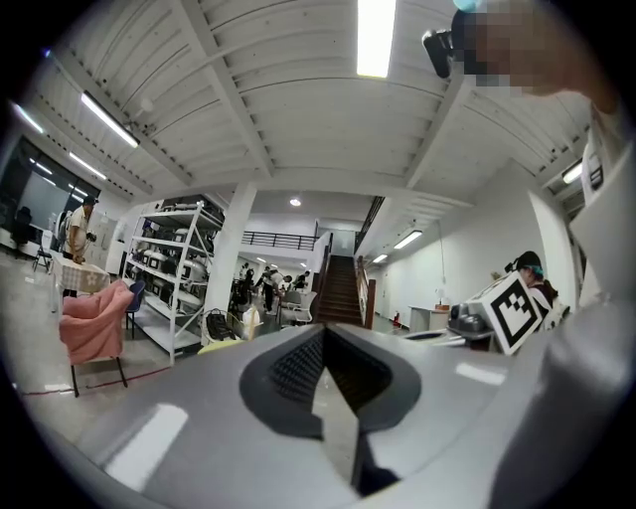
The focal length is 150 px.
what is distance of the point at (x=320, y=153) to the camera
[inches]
68.4 in.
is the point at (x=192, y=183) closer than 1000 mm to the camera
No.
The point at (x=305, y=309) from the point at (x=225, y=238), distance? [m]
1.774 m.
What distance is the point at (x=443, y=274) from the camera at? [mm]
2392 mm.
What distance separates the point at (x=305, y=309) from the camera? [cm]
258.6 cm.
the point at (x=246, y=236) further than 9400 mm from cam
No.
